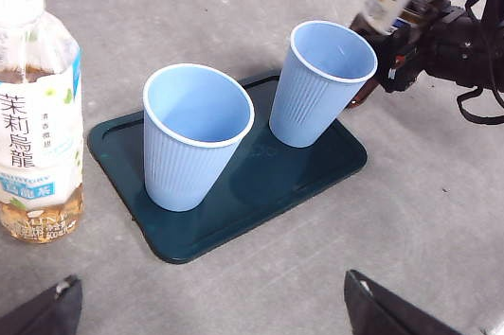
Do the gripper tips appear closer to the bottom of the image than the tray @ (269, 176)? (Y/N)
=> Y.
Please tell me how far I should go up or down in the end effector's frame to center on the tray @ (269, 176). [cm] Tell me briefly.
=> The gripper should go 7.6 centimeters down.
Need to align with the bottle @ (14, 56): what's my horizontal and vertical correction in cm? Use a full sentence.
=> For the TCP to aim directly at the bottle @ (14, 56), the required in-plane correction is 10.1 centimeters to the left and 5.4 centimeters up.
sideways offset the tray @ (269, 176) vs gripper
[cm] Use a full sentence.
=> Seen from the wrist camera, the tray is offset from the fingertips by 5.5 centimeters to the right.
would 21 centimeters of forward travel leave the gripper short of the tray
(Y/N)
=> Y
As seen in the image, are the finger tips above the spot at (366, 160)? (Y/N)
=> N.
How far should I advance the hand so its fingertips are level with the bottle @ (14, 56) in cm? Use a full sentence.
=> The bottle @ (14, 56) lies ahead of the gripper tips, along the gripper axis, by 11.9 centimeters.
